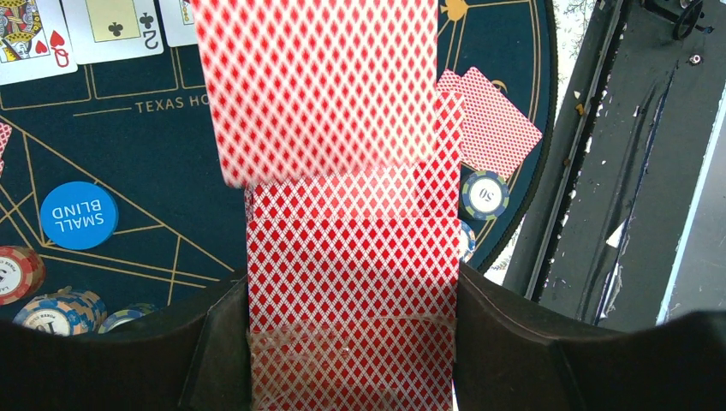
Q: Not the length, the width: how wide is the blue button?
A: 5.2 cm
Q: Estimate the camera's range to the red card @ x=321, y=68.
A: 9.4 cm
